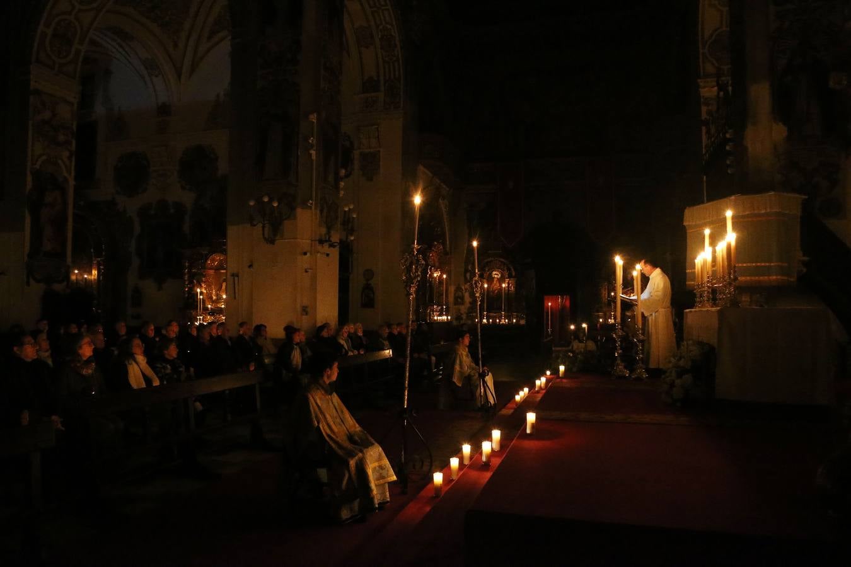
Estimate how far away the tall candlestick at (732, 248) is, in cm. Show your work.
Edge pixels: (731, 232), (731, 269)
Real size ≈ 38.1 cm
Size in pixels = 269 - 232 = 37 px
Focal length ≈ 600 px
Depth = focal length · real size / size in pixels = 600 · 38.1 / 37 = 617.8 cm
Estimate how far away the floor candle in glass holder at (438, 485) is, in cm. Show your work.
Edge pixels: (438, 471), (438, 497)
Real size ≈ 19.7 cm
Size in pixels = 497 - 471 = 26 px
Depth = focal length · real size / size in pixels = 600 · 19.7 / 26 = 454.6 cm
